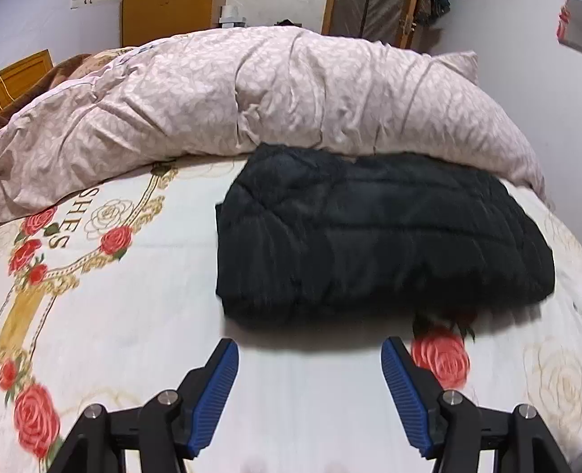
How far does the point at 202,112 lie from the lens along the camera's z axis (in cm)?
48.7

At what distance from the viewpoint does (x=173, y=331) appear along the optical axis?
0.944 ft

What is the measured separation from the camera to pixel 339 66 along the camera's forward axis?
0.52 m

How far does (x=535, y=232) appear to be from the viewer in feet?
1.08

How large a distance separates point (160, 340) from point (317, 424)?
19.8 centimetres

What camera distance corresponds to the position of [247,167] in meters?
0.37

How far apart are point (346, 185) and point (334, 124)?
279 mm

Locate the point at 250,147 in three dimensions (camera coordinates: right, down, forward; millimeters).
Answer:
(-86, -190, 562)

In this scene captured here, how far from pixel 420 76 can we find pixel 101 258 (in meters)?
0.73

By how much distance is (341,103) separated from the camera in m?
0.52

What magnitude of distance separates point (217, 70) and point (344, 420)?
624 millimetres

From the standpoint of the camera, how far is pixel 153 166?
54.9 cm

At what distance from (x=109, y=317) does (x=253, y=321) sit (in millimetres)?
202

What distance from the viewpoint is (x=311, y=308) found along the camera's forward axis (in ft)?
0.82

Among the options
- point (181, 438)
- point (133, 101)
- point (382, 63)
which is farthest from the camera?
point (382, 63)

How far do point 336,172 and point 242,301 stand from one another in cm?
20.4

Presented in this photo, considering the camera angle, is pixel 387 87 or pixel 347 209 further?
pixel 387 87

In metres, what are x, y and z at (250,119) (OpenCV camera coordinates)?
(-0.084, -0.240, 0.525)

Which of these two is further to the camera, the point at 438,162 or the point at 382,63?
the point at 438,162

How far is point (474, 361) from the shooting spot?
26.8 centimetres

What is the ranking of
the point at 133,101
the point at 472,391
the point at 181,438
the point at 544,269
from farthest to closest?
the point at 133,101 → the point at 544,269 → the point at 472,391 → the point at 181,438

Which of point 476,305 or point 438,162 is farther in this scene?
point 438,162

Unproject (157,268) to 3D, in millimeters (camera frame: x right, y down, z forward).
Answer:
(-189, 41, 354)
